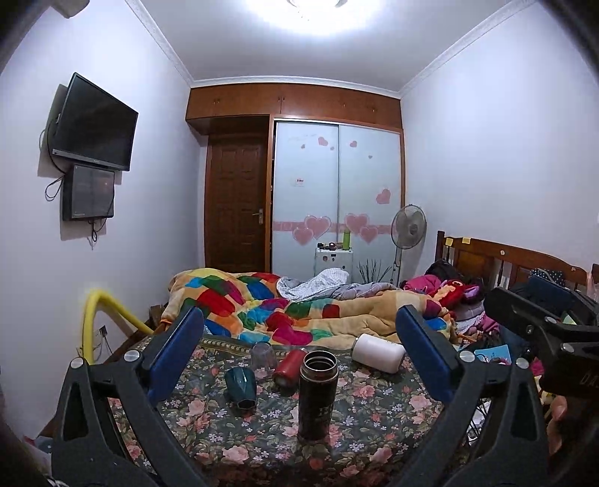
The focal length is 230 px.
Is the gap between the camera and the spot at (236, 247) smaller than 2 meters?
No
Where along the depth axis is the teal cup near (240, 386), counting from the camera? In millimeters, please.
413 millimeters
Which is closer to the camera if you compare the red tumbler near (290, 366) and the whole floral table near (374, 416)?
The whole floral table
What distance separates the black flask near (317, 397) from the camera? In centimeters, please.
29.7 centimeters
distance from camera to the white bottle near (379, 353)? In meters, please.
0.517 meters
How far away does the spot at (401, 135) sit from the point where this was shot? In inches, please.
93.4 inches
